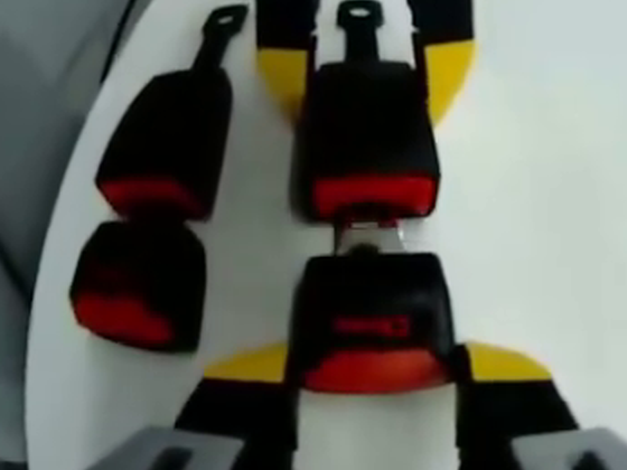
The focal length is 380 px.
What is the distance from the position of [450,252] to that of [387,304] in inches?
1.75

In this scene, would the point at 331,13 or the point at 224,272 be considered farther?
the point at 331,13

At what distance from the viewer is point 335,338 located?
0.12 meters

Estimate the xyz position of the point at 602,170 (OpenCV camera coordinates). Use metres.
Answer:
(0.144, -0.028, 0.150)

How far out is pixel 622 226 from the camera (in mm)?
138

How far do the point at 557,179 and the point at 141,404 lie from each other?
0.683 ft

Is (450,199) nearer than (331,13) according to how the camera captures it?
Yes

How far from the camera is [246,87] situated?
0.19 m

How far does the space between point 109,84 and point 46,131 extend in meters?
0.06

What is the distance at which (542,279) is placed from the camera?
136 millimetres

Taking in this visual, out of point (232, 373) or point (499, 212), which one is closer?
point (232, 373)

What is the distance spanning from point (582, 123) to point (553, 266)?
88 millimetres

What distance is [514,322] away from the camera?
0.13 meters

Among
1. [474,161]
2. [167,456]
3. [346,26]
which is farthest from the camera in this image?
[346,26]

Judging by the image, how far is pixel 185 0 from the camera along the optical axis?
0.24 metres

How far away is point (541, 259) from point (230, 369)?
126 millimetres

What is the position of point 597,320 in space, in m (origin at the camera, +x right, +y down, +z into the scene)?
(0.116, 0.041, 0.125)

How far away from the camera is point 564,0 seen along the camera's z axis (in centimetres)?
20.4

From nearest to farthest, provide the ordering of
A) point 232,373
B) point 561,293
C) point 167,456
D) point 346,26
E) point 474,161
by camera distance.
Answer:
point 167,456, point 232,373, point 561,293, point 474,161, point 346,26

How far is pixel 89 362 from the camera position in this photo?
0.14 metres

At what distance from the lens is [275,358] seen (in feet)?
0.34

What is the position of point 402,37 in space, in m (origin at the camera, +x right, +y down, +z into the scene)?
(0.050, -0.115, 0.197)

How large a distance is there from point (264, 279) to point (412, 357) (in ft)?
0.22
